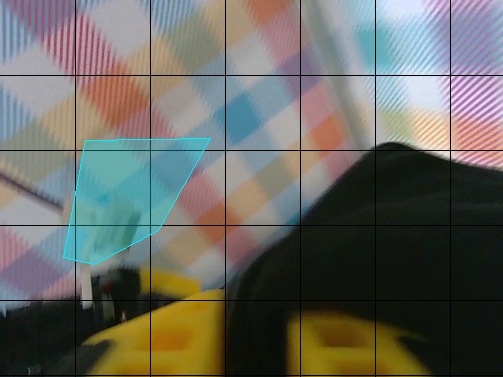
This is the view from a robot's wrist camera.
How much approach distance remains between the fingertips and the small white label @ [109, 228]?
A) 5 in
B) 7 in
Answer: A)
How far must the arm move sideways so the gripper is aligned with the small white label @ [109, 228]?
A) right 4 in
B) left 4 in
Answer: B)
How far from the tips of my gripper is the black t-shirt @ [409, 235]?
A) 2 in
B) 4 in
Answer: A)
